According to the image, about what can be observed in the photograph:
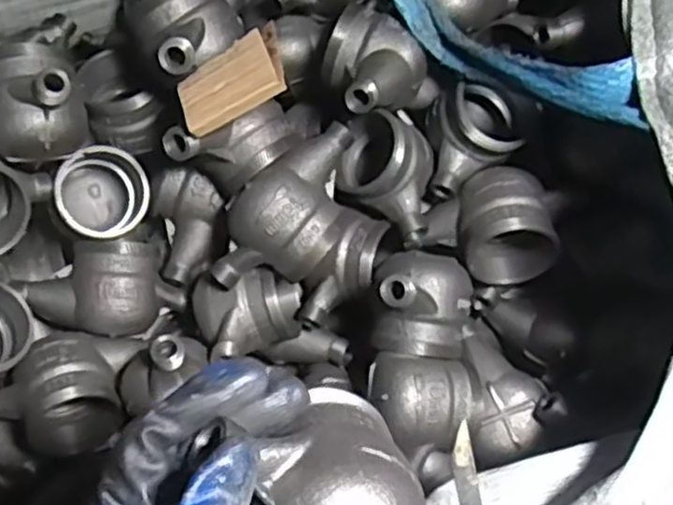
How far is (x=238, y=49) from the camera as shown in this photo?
0.532m

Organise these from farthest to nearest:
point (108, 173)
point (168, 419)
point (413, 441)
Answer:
point (108, 173) > point (413, 441) > point (168, 419)

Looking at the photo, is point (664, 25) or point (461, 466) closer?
point (461, 466)

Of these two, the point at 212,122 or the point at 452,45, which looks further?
the point at 452,45

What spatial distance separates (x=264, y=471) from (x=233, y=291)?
12.87 inches

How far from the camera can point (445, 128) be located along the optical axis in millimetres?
644

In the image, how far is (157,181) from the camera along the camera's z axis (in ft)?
2.132

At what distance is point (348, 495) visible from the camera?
29.7cm

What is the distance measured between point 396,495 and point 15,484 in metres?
0.391

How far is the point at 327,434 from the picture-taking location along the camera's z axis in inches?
13.11

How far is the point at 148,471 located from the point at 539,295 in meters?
0.493

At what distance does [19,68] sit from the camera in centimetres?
56.2

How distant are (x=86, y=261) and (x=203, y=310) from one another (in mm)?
110

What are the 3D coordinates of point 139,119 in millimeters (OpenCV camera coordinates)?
(-170, -115, 635)

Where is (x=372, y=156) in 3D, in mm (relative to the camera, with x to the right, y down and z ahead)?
(34, -91, 704)

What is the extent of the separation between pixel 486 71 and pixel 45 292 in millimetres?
413

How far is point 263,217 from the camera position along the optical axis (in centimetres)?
57.3

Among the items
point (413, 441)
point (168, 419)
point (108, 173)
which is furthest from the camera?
point (108, 173)

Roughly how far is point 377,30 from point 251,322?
0.267 m

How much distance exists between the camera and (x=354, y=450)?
31.7 centimetres

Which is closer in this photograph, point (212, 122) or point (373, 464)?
point (373, 464)

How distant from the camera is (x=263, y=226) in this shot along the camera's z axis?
1.888ft

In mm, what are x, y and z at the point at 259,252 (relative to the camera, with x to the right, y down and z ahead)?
(-62, 0, 597)
